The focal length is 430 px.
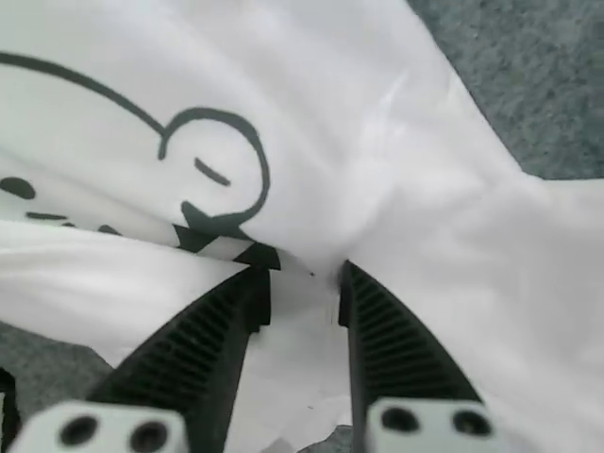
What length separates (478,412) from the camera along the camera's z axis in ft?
0.25

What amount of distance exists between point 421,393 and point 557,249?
88 mm

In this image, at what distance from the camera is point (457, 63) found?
117 millimetres

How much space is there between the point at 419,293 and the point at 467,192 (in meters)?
0.04

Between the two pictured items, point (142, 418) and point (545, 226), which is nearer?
point (142, 418)

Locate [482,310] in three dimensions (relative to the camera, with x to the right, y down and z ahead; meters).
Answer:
(0.066, 0.032, 0.154)

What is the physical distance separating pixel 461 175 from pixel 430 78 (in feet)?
0.10

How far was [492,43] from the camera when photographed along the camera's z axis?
115 millimetres

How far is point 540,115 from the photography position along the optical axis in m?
0.12

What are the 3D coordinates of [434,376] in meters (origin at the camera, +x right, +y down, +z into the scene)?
(0.028, 0.031, 0.088)

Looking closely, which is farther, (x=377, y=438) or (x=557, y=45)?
(x=557, y=45)

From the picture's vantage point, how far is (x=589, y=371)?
16.9 centimetres

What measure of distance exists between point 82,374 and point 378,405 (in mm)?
159

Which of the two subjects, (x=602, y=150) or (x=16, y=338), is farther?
(x=16, y=338)

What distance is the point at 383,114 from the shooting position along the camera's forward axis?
0.12 metres

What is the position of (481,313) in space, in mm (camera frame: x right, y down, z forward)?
(66, 33, 154)

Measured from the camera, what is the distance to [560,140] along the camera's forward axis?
128mm

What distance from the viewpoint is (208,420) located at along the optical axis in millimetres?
84

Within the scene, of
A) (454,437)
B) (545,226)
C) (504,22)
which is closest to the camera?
(454,437)

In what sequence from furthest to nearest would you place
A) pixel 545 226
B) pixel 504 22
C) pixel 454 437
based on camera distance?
pixel 545 226 → pixel 504 22 → pixel 454 437

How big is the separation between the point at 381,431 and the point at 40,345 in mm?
165

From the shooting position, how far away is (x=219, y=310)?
10.7cm

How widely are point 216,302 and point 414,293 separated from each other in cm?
7.1
